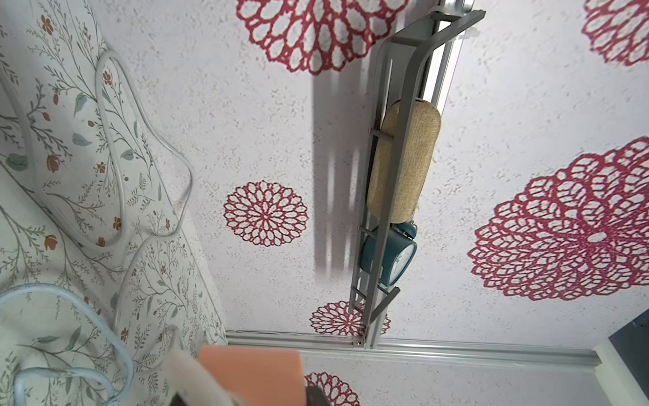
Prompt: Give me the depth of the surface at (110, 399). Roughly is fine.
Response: Approximately 27 centimeters

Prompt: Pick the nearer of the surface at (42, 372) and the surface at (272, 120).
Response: The surface at (42, 372)

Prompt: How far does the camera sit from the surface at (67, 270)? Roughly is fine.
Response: Approximately 26 centimeters

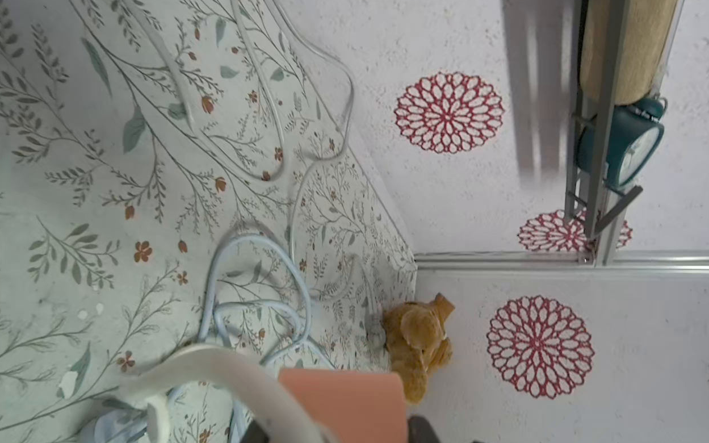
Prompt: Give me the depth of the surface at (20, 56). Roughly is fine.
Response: Approximately 23 centimeters

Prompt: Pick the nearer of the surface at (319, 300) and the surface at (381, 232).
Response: The surface at (319, 300)

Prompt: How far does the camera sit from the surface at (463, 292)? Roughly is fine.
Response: Approximately 97 centimeters

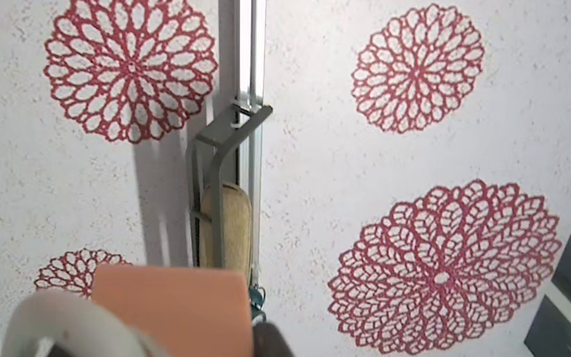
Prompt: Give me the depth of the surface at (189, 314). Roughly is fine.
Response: Approximately 9 centimeters

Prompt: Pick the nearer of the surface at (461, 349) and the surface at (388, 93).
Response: The surface at (388, 93)

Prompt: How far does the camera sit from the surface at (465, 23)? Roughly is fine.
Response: Approximately 60 centimeters

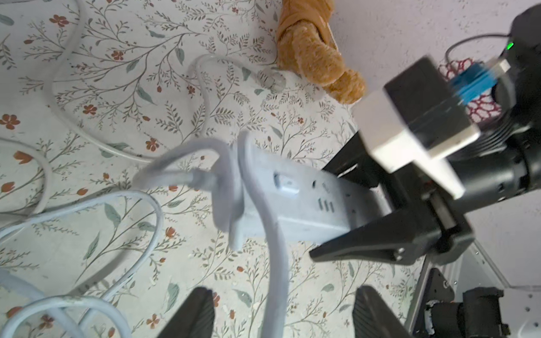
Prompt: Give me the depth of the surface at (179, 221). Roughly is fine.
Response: Approximately 38 centimeters

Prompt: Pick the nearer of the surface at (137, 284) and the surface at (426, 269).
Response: The surface at (137, 284)

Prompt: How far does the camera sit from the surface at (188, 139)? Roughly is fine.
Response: Approximately 41 centimeters

